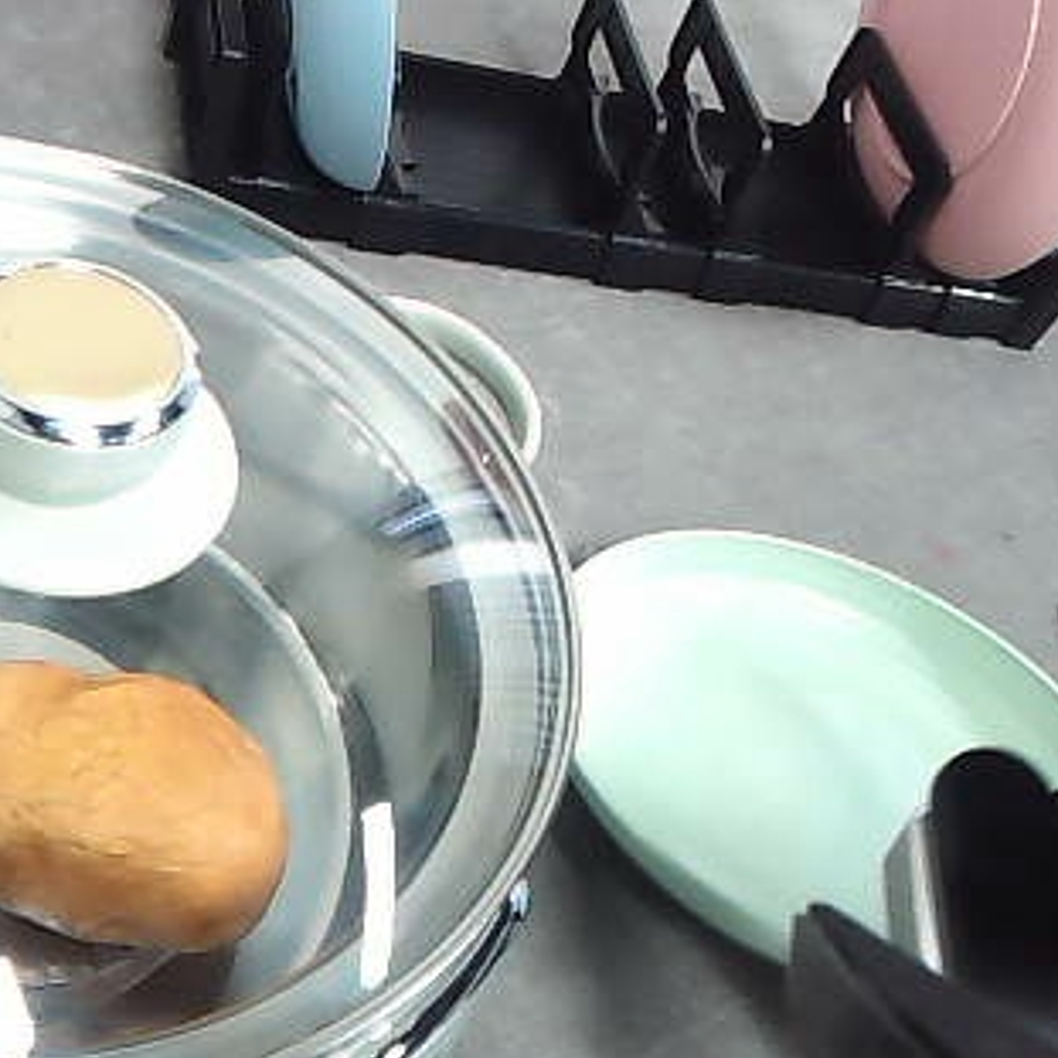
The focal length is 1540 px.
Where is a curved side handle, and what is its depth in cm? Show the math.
Pixel: (440, 328)
Edge pixels: (428, 304), (543, 438)
Span in pixels = √((543 - 428)² + (438 - 304)²) = 177 px
Real span ≈ 5.0 cm
Distance from the camera = focal length × real span / span in pixels = 1540 × 5.0 / 177 = 43.5 cm
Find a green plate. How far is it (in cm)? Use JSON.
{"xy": [780, 695], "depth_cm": 55.0}
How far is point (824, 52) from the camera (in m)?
0.852
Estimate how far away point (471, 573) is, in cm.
36.9
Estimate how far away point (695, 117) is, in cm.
70.7
